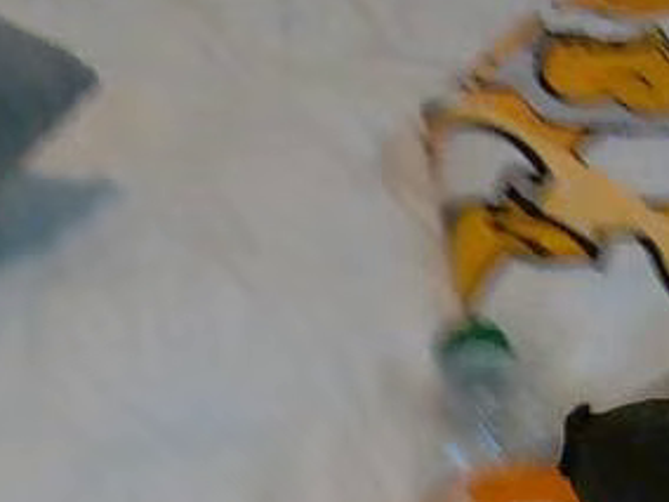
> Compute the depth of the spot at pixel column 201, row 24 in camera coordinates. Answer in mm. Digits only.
683
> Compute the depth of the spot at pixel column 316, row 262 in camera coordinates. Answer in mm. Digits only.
450
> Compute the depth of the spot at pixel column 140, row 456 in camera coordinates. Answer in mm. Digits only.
338
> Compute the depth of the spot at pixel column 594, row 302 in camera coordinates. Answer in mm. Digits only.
379
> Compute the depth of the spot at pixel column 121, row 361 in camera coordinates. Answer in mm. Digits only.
379
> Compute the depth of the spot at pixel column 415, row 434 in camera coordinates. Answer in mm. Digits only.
360
